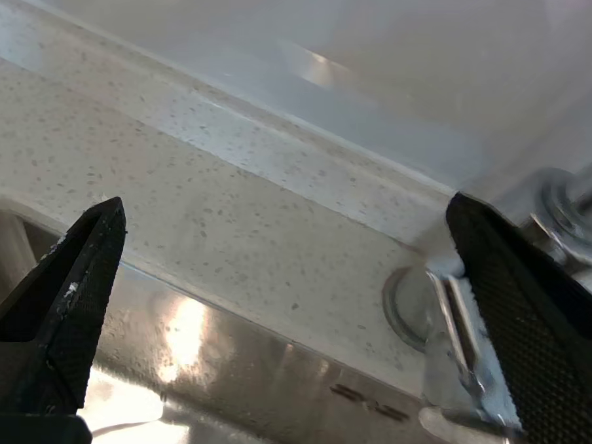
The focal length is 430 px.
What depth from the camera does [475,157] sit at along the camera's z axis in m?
0.342

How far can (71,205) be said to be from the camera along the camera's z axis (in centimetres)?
29.0

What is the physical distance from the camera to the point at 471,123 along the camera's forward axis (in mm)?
323

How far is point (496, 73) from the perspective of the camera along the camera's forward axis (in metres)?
0.295

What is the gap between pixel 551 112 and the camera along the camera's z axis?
30.6cm

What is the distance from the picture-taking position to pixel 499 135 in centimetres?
32.6

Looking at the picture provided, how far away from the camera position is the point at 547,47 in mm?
278

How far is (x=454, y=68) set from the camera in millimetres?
299

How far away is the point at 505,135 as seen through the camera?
0.325 m
